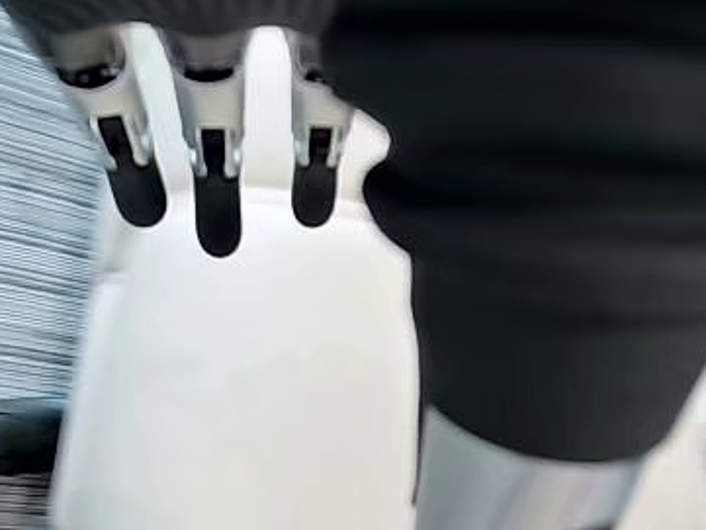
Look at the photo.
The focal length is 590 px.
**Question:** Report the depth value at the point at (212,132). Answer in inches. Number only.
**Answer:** 6.0

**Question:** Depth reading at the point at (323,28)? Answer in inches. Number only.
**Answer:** 2.5

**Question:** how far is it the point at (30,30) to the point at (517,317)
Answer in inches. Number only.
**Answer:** 2.9

